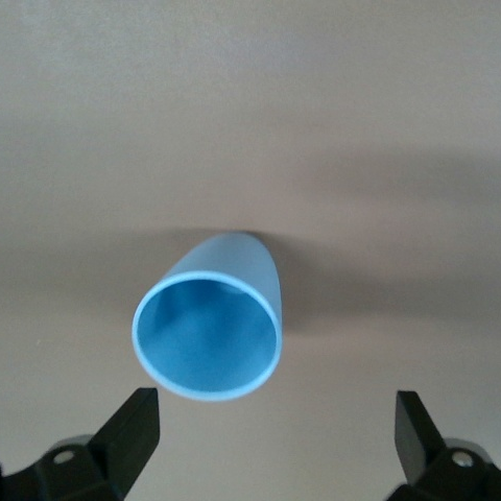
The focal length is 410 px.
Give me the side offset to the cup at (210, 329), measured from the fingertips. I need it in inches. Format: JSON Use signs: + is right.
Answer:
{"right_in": -2.2}
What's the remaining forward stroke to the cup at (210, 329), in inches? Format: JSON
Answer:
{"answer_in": 4.7}
